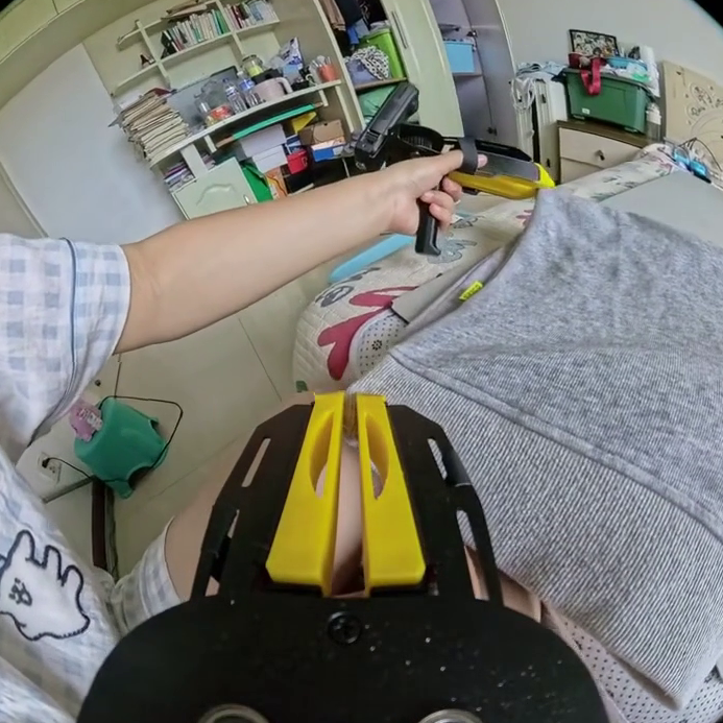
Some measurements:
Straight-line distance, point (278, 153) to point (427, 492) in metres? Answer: approx. 2.47 m
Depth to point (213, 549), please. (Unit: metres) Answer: approx. 0.06 m
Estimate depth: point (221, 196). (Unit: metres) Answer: approx. 1.60 m
